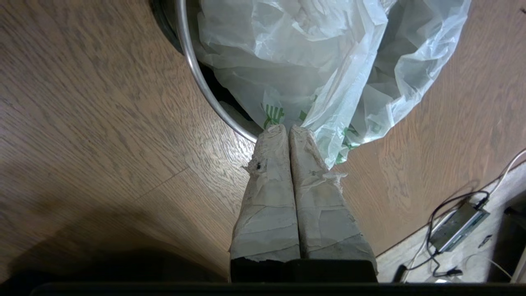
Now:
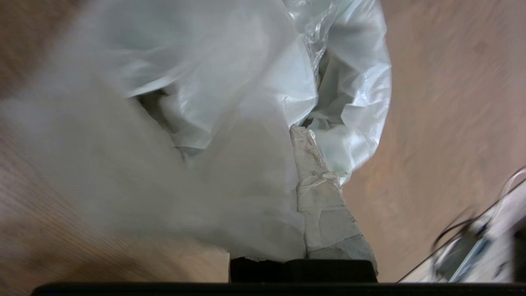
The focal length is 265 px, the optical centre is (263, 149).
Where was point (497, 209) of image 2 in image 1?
[497, 185]
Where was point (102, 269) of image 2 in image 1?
[111, 218]
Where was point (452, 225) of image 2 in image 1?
[453, 197]
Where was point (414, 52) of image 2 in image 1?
hidden
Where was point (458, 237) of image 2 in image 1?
[456, 208]
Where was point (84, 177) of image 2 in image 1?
[94, 121]
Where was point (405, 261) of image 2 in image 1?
[403, 228]
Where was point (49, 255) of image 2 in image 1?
[58, 200]
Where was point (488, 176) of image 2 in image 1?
[497, 152]
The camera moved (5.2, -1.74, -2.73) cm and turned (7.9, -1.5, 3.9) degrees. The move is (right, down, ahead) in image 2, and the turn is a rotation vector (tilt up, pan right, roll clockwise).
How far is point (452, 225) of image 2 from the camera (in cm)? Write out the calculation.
In image 1: (453, 197)
Lens distortion: small
Without the rotation = (453, 197) rotated by (-7.9, 1.5, -3.9) degrees = (474, 223)
Disparity in x = 474 - 452 = 22 px
Pixels from centre = 474 - 263 = 211 px
Depth = (focal length * move right - pixels from centre * move ahead) / disparity = (265 * 5.2 - 211 * (-2.73)) / 22 = (1378 - (-576.03)) / 22 = 1954.03 / 22 = 88.8 cm
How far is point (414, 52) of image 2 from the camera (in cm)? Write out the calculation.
In image 1: hidden, so can't triangulate
Depth: about 58.5 cm
